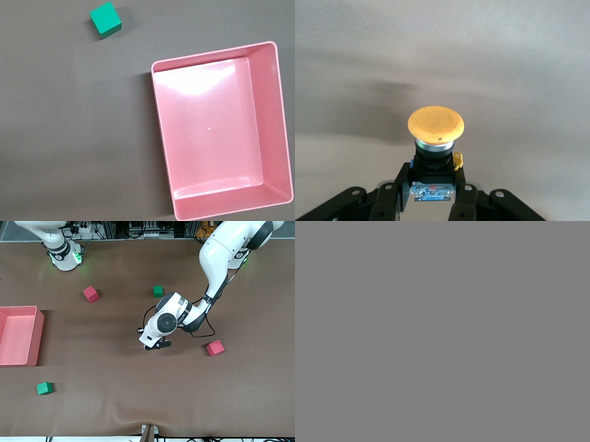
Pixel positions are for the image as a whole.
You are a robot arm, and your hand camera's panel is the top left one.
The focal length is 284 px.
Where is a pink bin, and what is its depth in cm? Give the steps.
Pixel: (282, 117)
Endpoints: (212, 52), (239, 212)
Apparent size = √((239 - 212)² + (212 - 52)²) = 162 px
Actual size ≈ 32.7 cm
Distance from the camera = focal length · actual size / apparent size = 284 · 32.7 / 162 = 57.3 cm
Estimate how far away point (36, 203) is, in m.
0.67
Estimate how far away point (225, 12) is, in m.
0.61
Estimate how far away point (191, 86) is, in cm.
63.4
